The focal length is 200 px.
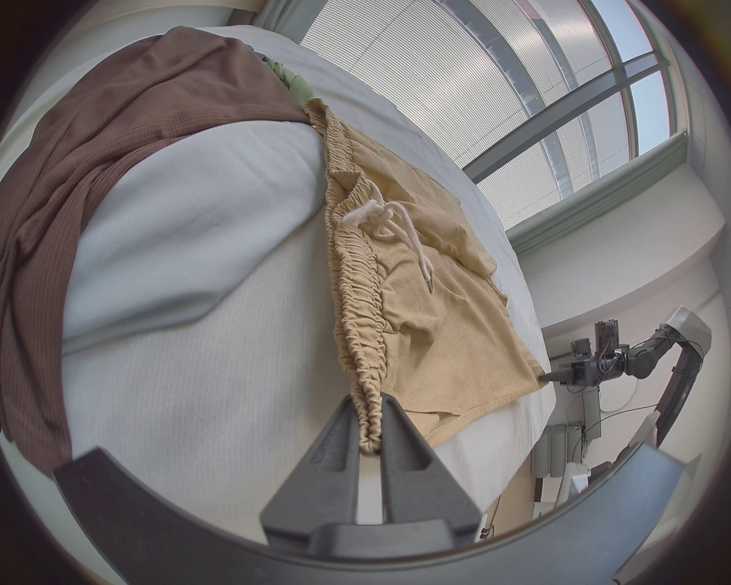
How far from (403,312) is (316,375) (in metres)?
0.07

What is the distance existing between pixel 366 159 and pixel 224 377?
8.48 inches

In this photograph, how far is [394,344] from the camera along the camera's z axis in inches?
4.30

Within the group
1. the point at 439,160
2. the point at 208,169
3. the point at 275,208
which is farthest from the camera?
the point at 439,160

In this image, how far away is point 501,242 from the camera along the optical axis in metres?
0.81

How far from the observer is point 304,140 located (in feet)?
0.50

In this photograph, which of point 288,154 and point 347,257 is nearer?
point 347,257

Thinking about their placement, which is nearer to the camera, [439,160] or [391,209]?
[391,209]

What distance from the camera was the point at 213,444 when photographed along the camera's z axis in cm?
6.8

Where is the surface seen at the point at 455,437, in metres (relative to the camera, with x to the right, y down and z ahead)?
(0.098, 0.156, 0.172)

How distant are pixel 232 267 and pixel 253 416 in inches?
3.33

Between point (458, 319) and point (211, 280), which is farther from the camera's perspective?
point (458, 319)

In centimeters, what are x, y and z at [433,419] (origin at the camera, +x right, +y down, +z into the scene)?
(6.2, 11.6, 15.6)

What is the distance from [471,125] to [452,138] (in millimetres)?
157

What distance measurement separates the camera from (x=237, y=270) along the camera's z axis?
0.341ft

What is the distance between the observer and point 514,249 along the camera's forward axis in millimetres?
1595

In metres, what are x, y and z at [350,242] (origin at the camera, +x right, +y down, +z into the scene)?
(-0.009, -0.031, 0.119)

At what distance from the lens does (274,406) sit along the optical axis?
0.10 metres

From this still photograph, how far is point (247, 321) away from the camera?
0.10 meters

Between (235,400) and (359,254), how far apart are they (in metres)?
0.11

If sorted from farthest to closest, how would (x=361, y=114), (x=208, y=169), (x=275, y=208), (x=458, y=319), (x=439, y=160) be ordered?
(x=439, y=160) → (x=361, y=114) → (x=458, y=319) → (x=275, y=208) → (x=208, y=169)

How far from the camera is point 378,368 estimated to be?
89mm

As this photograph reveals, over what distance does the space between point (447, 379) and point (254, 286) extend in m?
0.19
